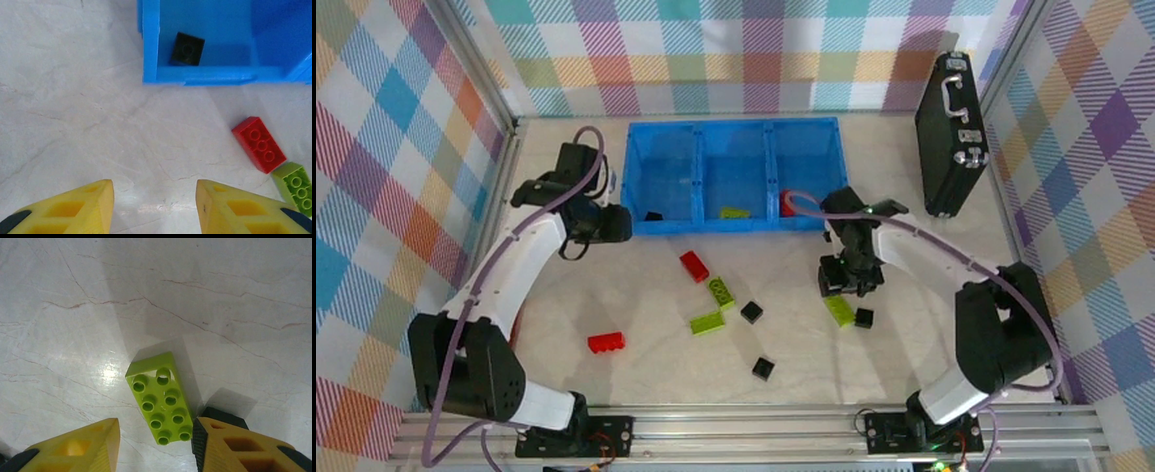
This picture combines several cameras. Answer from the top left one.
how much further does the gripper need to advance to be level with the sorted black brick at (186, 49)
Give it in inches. 6.2
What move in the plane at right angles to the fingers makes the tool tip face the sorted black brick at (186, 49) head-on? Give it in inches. right: 1.5, then up: 1.9
